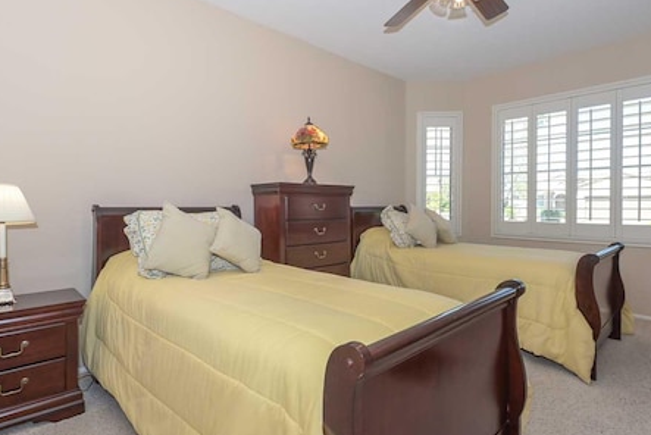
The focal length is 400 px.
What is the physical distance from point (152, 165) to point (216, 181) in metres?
0.53

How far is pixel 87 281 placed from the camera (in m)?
2.56

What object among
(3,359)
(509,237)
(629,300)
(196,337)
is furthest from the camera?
(509,237)

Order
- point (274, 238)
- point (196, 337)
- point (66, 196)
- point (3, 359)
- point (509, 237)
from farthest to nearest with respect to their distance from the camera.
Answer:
point (509, 237) → point (274, 238) → point (66, 196) → point (3, 359) → point (196, 337)

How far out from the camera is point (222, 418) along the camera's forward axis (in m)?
1.28

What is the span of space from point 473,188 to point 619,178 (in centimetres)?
149

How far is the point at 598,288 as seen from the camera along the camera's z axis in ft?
9.54

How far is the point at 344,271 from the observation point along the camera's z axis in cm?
349

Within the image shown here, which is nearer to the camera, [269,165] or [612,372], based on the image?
[612,372]

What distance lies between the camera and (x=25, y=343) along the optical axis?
1908mm

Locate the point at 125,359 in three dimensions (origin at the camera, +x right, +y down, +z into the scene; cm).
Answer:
(-98, 69, 193)

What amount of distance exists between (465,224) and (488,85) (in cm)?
173

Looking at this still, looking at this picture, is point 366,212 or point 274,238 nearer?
point 274,238

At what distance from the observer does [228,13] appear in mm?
3209

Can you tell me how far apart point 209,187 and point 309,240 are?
900 mm

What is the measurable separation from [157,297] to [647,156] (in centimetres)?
444

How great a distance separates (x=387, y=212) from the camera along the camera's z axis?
3.90 metres

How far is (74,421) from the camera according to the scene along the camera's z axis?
6.66 ft

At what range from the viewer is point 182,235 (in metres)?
2.21

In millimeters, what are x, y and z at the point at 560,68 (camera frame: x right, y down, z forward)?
(2529, -1619, 4398)

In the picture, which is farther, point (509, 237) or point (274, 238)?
point (509, 237)

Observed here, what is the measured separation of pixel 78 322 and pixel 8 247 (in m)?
0.63

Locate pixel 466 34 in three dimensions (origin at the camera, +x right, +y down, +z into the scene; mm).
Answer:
(1317, -1727, 3779)
